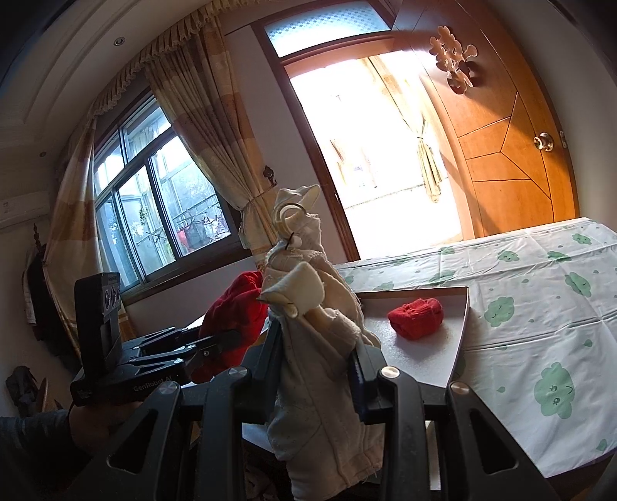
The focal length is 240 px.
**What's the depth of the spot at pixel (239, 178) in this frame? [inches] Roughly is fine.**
The z-distance from the camera to the spot at pixel (239, 178) is 45 in.

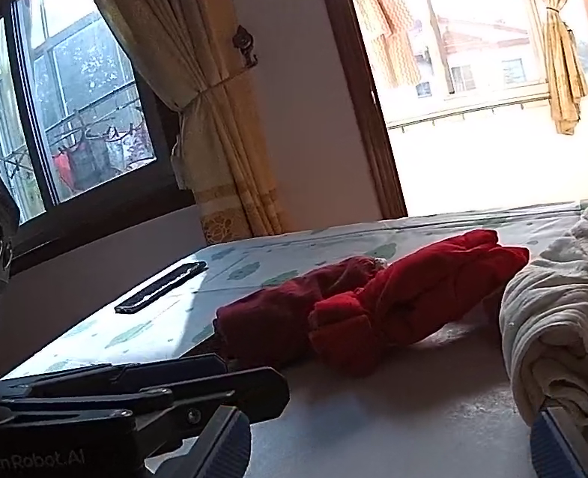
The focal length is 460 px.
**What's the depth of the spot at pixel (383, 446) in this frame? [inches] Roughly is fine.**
The z-distance from the camera to the spot at pixel (383, 446) is 8 in.

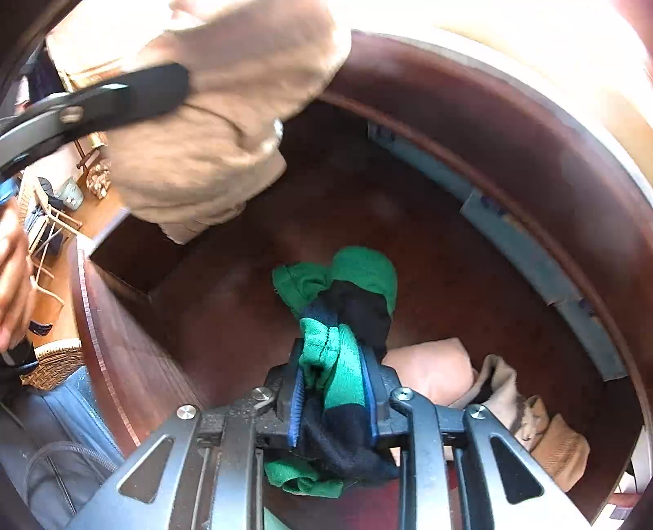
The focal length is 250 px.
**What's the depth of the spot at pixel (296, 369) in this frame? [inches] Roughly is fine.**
The z-distance from the camera to the spot at pixel (296, 369) is 4 in.

